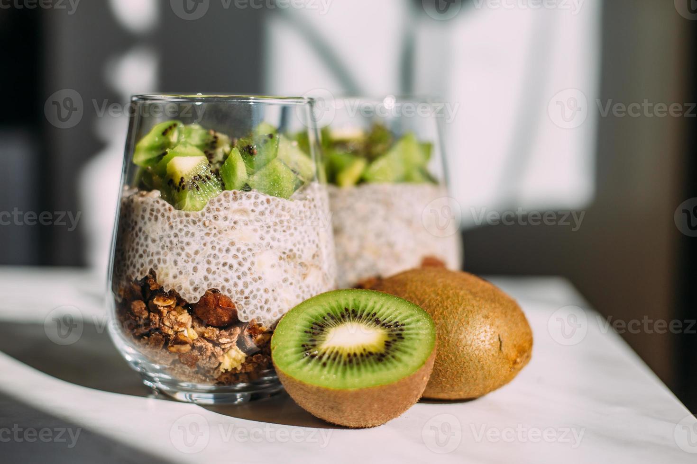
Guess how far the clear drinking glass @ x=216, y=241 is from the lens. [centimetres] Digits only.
31.3
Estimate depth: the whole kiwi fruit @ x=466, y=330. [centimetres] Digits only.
32.5
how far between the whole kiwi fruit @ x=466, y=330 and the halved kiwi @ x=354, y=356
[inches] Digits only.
1.6
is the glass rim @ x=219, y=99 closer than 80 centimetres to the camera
yes
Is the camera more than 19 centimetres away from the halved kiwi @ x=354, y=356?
yes
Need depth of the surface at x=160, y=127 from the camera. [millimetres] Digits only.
325
